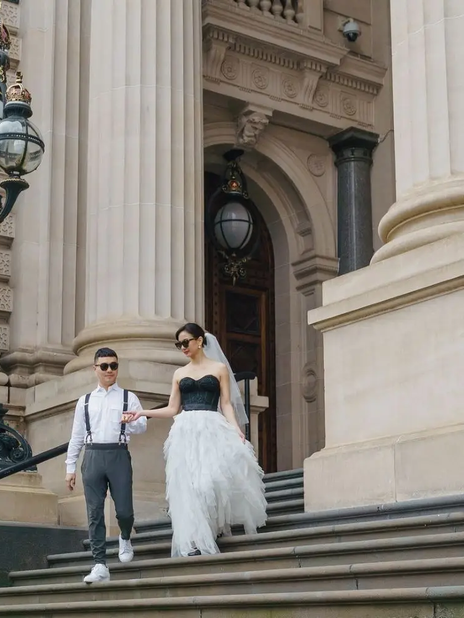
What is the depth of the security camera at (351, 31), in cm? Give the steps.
Edge pixels: (343, 22), (358, 38)
True size ≈ 31.8 cm
Size in pixels = √((358 − 343)² + (38 − 22)²) = 22 px
Focal length ≈ 1260 px
Depth = focal length × true size / size in pixels = 1260 × 31.8 / 22 = 1821.3 cm
